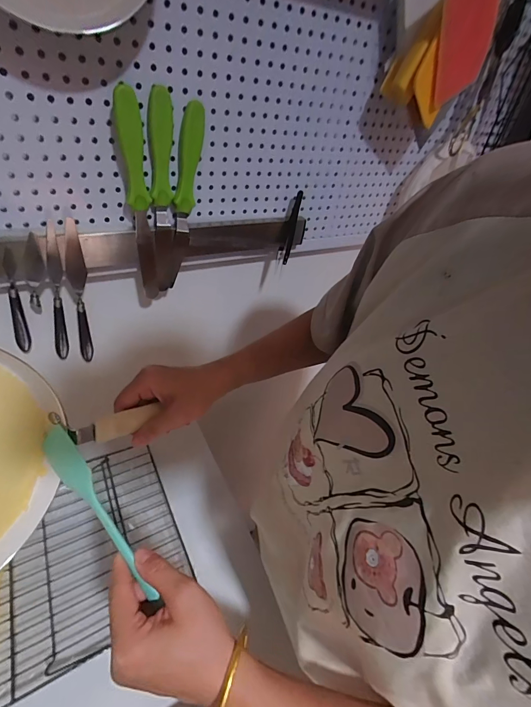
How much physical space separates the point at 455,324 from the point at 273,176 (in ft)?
1.160

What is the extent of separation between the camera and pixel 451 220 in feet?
0.733

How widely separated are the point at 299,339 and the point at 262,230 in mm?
169

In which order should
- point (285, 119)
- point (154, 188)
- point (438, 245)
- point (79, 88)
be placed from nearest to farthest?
point (438, 245)
point (79, 88)
point (154, 188)
point (285, 119)

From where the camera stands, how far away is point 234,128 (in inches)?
15.84

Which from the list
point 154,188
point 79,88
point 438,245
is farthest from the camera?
point 154,188

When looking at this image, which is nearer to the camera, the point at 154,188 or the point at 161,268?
the point at 154,188

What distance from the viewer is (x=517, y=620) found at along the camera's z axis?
0.171 metres

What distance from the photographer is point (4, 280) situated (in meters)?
0.370

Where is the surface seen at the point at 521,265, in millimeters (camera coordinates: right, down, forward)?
(137, -48, 188)

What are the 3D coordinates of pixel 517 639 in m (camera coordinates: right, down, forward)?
(0.117, 0.134, 0.170)

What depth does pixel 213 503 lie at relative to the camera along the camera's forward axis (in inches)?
21.91

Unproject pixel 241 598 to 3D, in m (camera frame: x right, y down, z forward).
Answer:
(-0.032, 0.313, 0.454)

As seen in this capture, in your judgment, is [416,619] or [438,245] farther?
[438,245]

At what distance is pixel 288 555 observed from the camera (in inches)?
14.49

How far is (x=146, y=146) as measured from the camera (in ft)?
1.206

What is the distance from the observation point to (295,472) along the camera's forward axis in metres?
0.311

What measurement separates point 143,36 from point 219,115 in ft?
0.329

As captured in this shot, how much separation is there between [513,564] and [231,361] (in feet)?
0.925

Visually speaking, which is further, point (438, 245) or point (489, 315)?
point (438, 245)

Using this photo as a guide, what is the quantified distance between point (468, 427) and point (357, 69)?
457mm

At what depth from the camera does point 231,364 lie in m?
0.386

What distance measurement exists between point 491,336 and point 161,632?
287 mm
